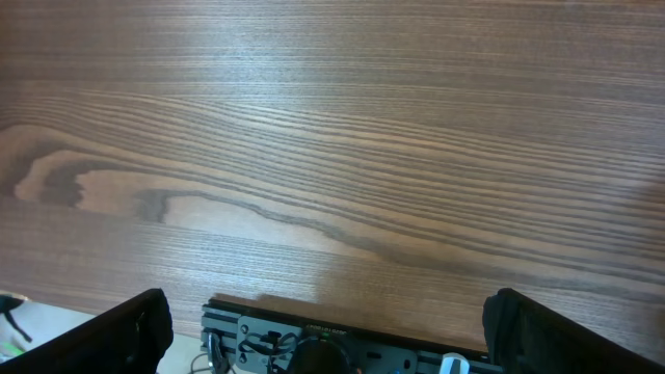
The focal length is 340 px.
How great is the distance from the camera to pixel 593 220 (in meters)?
0.322

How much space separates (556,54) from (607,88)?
5.5cm

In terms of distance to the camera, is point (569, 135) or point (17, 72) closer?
point (569, 135)

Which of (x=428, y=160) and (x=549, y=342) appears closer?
(x=549, y=342)

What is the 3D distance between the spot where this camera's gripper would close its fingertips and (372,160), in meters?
0.268

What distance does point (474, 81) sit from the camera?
324 mm

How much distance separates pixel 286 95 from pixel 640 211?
1.190ft

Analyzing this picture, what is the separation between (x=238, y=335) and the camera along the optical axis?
381 millimetres

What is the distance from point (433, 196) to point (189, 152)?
0.910 ft

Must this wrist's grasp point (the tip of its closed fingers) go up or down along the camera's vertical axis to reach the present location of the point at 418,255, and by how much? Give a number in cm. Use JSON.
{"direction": "down", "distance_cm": 3.7}

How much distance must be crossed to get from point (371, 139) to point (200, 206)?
8.43 inches

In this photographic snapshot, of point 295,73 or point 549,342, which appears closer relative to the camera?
point 549,342

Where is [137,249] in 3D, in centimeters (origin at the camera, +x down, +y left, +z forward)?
(7.8, 24.7, 42.1)

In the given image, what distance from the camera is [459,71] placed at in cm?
32.6

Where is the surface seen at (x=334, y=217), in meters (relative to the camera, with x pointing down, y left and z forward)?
(0.032, 0.000, 0.368)

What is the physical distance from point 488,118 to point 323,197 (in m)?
0.184

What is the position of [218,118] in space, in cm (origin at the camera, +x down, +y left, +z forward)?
(-7.7, 12.9, 37.7)

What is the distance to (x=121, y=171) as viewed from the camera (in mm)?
410

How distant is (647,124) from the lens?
303 millimetres

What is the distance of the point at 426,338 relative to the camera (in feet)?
1.206

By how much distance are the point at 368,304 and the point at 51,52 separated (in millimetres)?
483

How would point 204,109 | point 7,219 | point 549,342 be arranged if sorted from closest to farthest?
point 549,342 → point 204,109 → point 7,219

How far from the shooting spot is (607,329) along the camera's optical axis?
0.333 metres

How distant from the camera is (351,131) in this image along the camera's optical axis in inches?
13.87

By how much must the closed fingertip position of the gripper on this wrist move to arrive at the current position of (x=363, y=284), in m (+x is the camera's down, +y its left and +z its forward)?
(0.072, -0.033, 0.277)

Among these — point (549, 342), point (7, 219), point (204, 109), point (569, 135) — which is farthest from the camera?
point (7, 219)

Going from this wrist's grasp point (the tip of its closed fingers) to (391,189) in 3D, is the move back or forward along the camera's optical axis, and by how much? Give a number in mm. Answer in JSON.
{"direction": "forward", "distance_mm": 258}
